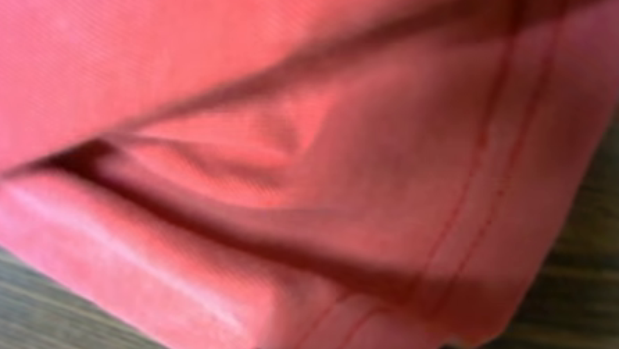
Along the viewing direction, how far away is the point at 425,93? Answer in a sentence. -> That's 3.1 inches.
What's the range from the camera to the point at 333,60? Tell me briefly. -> Around 3.3 inches.
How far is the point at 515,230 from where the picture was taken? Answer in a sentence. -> The depth is 3.1 inches.
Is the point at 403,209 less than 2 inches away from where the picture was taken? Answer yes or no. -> No.
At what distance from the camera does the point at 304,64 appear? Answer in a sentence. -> I'd say 3.4 inches.
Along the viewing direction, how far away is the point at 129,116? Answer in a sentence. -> The camera is 4.0 inches from the point at 129,116.
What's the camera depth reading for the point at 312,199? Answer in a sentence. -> It's roughly 3.5 inches from the lens.
